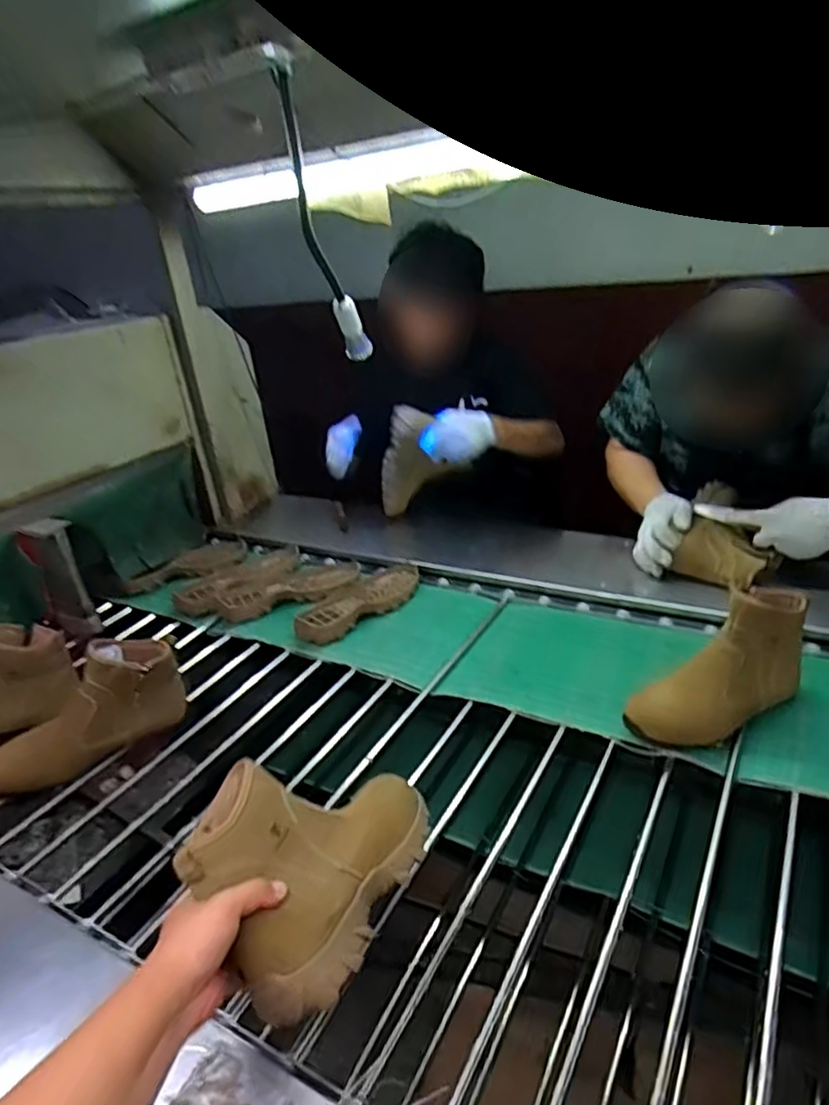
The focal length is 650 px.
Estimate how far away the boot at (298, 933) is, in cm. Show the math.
Edges: (401, 777), (263, 1022)
Real size: about 27.4 cm
Apparent size = sqrt((401 - 263)^2 + (1022 - 777)^2) = 281 px
Distance from the camera = focal length * real size / apparent size = 650 * 27.4 / 281 = 63.4 cm
